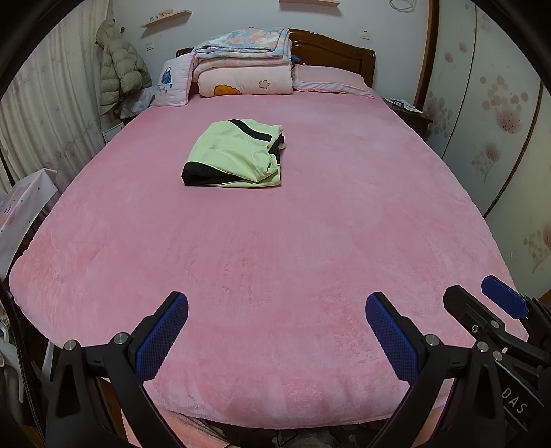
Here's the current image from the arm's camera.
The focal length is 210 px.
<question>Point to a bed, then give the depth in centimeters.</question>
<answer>(276, 262), 37.4 cm</answer>
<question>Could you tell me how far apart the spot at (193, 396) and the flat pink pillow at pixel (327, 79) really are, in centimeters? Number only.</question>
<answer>178.1</answer>
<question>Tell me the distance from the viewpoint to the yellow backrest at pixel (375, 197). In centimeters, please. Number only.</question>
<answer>No yellow backrest in this image</answer>
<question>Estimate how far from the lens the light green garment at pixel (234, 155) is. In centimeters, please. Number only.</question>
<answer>54.2</answer>
